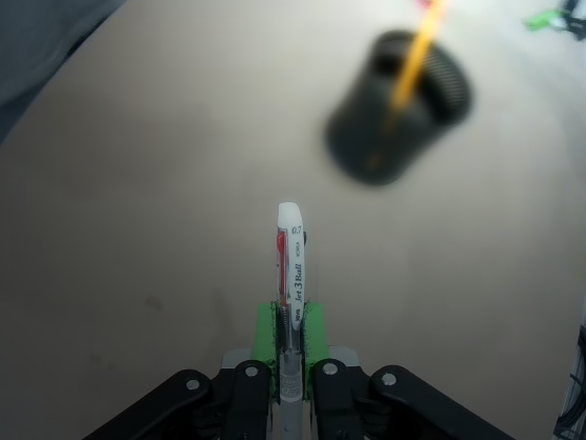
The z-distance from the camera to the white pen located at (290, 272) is 130 millimetres.
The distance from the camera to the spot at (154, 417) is 83 millimetres.
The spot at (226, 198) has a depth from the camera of 280 millimetres.
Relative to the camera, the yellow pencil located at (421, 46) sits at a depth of 228 millimetres.
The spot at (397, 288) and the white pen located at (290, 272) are 183 millimetres apart.
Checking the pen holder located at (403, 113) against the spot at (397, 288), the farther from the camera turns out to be the spot at (397, 288).
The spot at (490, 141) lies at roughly 355 millimetres from the camera.
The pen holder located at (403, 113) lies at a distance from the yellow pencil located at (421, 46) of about 53 millimetres.
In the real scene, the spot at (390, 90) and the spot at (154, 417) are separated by 264 millimetres, point to point.
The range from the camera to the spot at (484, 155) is 348 millimetres.
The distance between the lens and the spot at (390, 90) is 273 millimetres.
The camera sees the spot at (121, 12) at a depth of 303 millimetres.
